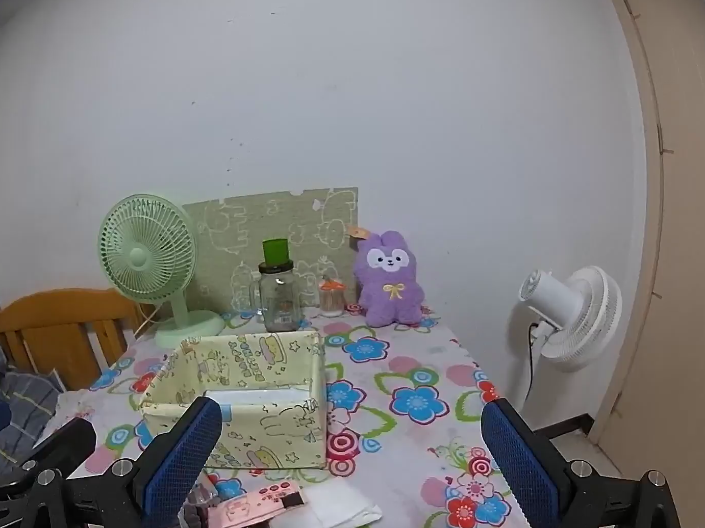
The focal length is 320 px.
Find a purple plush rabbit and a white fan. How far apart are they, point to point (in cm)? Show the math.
Purple plush rabbit: at (385, 262), depth ≈ 65.3 cm
White fan: at (581, 310), depth ≈ 61.8 cm
Gap across the image ≈ 50.0 cm
Depth gap = 65.3 - 61.8 = 3.5 cm
Total distance = √(gap across the image² + depth gap²) = √(50.0² + 3.5²) = 50.1 cm
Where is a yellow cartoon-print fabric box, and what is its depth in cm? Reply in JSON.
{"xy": [277, 427], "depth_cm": 28.0}
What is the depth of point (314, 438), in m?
0.29
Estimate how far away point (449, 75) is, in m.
0.58
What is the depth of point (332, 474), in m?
0.30
